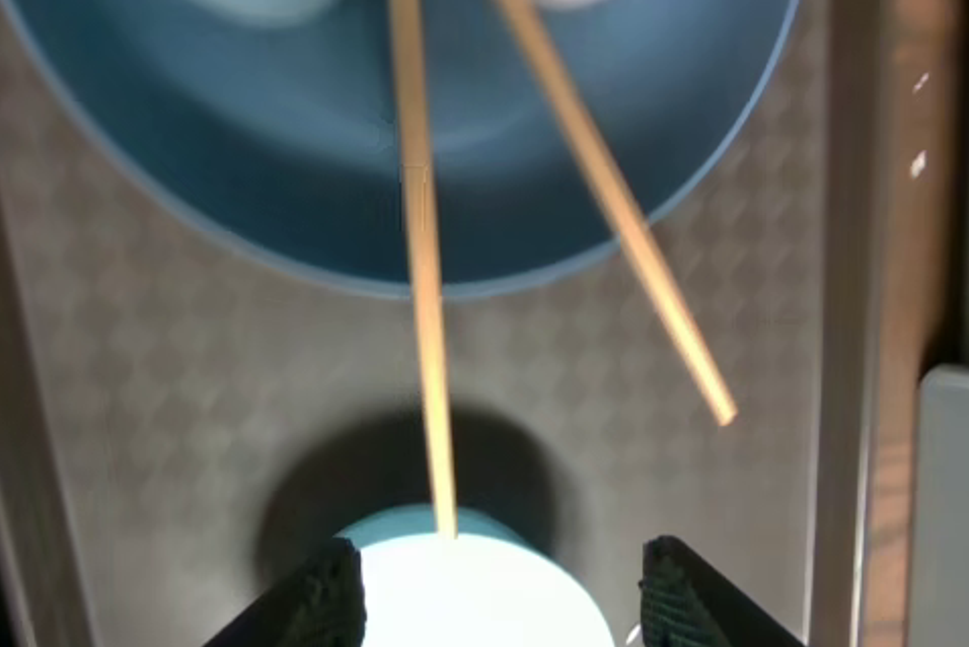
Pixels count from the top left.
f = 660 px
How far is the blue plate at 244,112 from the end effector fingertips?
About 6.3in
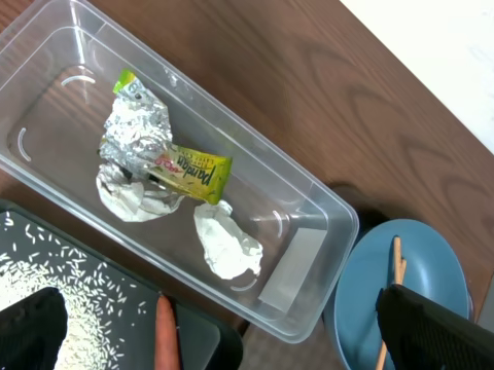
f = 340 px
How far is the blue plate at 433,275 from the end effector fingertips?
About 17.3in
